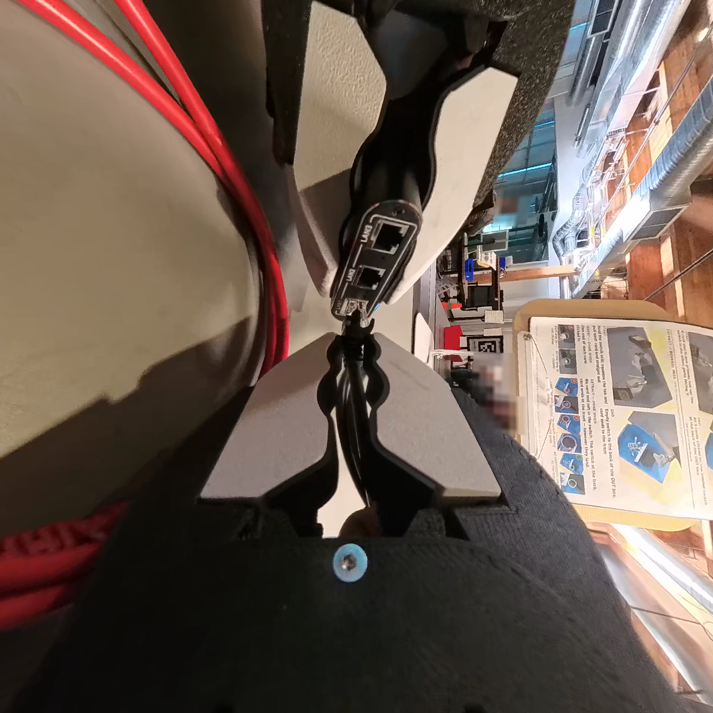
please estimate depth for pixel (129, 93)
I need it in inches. 3.6
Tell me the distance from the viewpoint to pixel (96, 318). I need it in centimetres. 8.4
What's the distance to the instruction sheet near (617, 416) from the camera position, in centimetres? 44.5
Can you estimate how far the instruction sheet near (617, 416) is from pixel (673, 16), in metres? 6.008
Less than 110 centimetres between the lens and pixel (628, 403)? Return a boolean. True
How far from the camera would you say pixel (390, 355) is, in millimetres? 110
